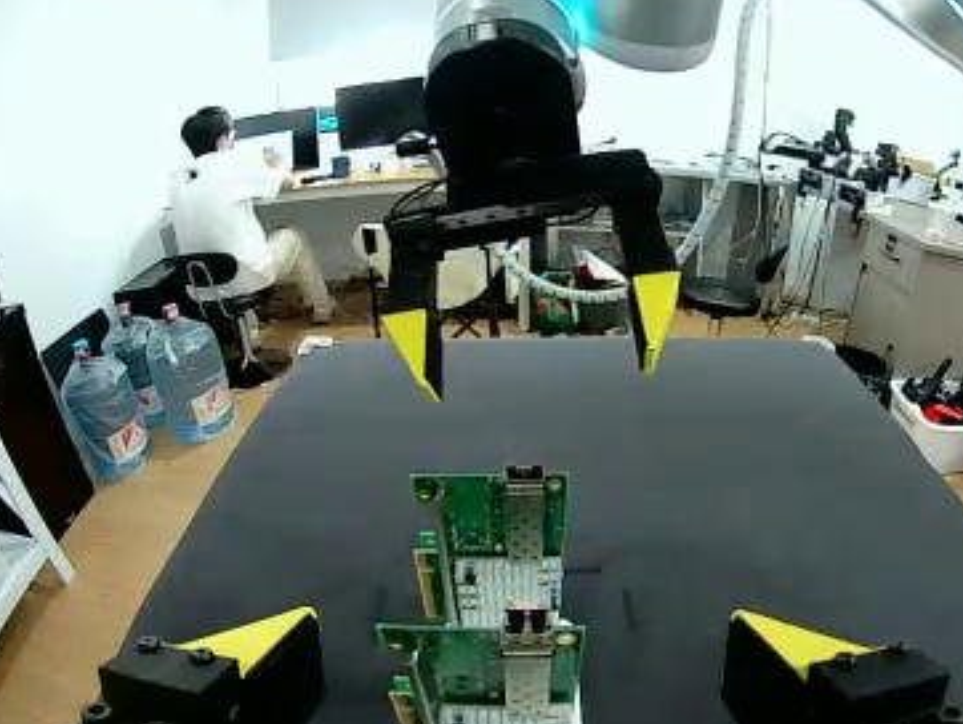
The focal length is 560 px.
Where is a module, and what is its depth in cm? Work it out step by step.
Pixel: (490, 562)
Opposite edges: (415, 550), (561, 545)
Apparent size = √((561 - 415)² + (550 - 545)²) = 146 px
Actual size ≈ 6.7 cm
Depth = focal length · actual size / apparent size = 560 · 6.7 / 146 = 25.7 cm
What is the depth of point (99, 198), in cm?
182.6
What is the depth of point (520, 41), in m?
0.21
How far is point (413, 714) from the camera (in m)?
0.19
